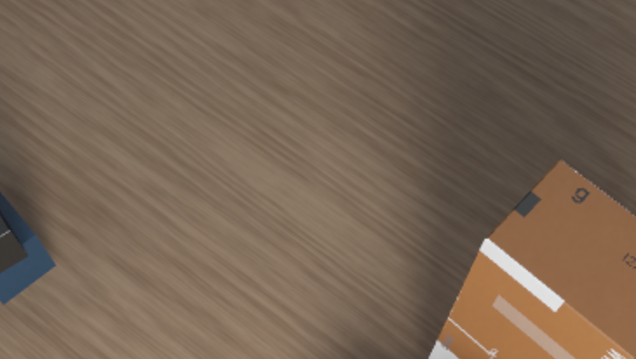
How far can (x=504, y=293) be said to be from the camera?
41.4 cm

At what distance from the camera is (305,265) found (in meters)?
0.630

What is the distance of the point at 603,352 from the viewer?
1.253 feet

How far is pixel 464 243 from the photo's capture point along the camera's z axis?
640mm

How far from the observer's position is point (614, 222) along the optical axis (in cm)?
39.4

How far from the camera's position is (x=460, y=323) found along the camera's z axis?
1.571 ft

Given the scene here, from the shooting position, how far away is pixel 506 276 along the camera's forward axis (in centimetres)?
40.0
